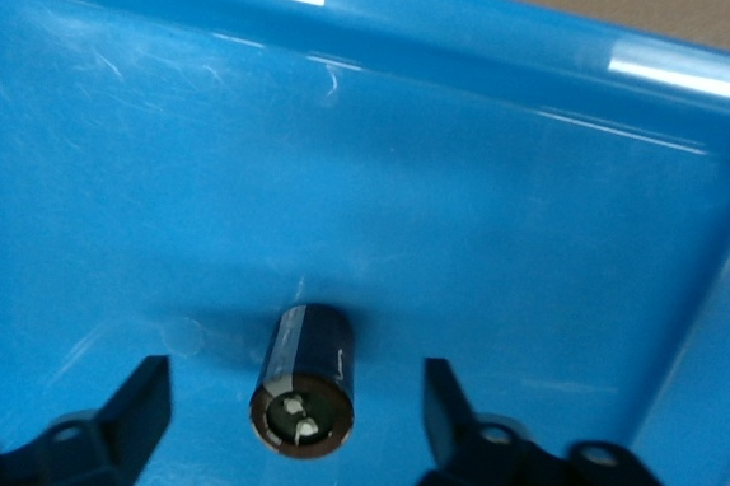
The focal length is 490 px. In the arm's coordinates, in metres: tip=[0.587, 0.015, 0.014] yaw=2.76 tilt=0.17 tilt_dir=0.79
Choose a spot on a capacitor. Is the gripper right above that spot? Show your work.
Capacitor: pixel (302, 403)
Where the gripper would land: (296, 391)
Error right in the picture ≈ 0.005 m
Error up in the picture ≈ 0.012 m (as if seen from straight overhead; perspective puts the point's pixel below the landing spot)
Picture right, in the arm's axes = (cos(yaw), sin(yaw)) = (cos(2.76), sin(2.76)) = (-0.928, 0.372)
Picture up, in the arm's axes = (-sin(yaw), cos(yaw)) = (-0.372, -0.928)
Move = error right * picture right + error up * picture up = 0.005 * (-0.928, 0.372) + 0.012 * (-0.372, -0.928) = (-0.009, -0.009) m
Goal = tip + move = (0.587, 0.015) + (-0.009, -0.009) = (0.578, 0.006) m
Distance to move = sqrt((-0.009)^2 + (-0.009)^2) = 0.013 m
Lined up (within 0.02 m)? 0.013 < 0.02, so yes
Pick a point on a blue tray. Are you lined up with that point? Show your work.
Blue tray: pixel (188, 130)
Where the gripper would land: (296, 391)
Error right in the picture ≈ -0.035 m
Error up in the picture ≈ 0.086 m
Picture right, in the arm's axes = (cos(yaw), sin(yaw)) = (cos(2.76), sin(2.76)) = (-0.928, 0.372)
Picture up, in the arm's axes = (-sin(yaw), cos(yaw)) = (-0.372, -0.928)
Move = error right * picture right + error up * picture up = -0.035 * (-0.928, 0.372) + 0.086 * (-0.372, -0.928) = (0.000, -0.093) m
Goal = tip + move = (0.587, 0.015) + (0.000, -0.093) = (0.587, -0.078) m
Distance to move = sqrt(0.000^2 + (-0.093)^2) = 0.093 m
Lined up (within 0.02 m)? 0.093 >= 0.02, so no
